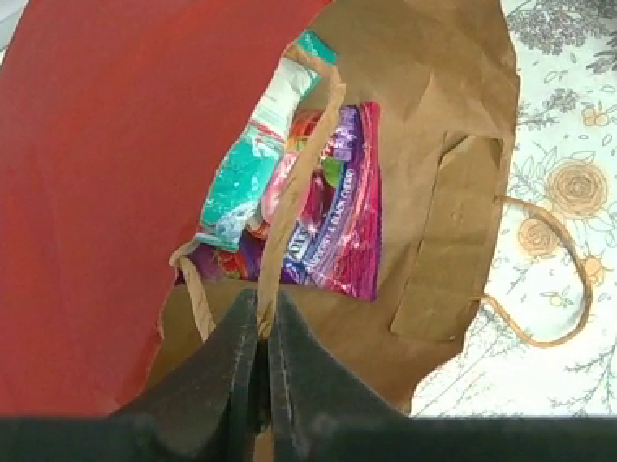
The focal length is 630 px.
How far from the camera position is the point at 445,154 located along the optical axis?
1.408 feet

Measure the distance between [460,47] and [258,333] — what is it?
30.7 cm

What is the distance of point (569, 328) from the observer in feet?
1.36

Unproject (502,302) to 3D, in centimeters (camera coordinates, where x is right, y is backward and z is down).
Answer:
(12.8, -42.2, 4.7)

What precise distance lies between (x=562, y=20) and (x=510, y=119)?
3.93 inches

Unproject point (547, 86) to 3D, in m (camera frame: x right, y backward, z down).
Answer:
(0.166, -0.443, -0.100)

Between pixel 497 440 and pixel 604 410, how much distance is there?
42.3cm

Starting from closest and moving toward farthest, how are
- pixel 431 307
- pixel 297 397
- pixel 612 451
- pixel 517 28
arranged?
pixel 612 451 < pixel 297 397 < pixel 431 307 < pixel 517 28

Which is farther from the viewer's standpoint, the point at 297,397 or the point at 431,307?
the point at 431,307

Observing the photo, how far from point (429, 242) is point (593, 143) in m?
0.13

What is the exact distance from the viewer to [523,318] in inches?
16.51

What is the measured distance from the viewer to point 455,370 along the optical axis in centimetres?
41.8

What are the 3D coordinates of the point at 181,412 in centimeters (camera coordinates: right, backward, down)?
(-1.6, -7.8, 2.3)

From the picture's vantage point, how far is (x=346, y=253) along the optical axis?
1.346ft

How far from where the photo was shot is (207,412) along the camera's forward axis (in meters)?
0.08

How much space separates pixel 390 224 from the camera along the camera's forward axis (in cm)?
42.7

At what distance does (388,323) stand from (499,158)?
5.23 inches

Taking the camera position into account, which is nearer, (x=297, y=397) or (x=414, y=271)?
(x=297, y=397)

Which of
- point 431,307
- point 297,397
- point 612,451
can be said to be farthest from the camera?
point 431,307

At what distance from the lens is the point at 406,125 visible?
429 millimetres

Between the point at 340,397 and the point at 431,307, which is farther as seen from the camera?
the point at 431,307

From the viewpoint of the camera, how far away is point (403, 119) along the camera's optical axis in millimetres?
428

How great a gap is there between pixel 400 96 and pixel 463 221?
93 millimetres
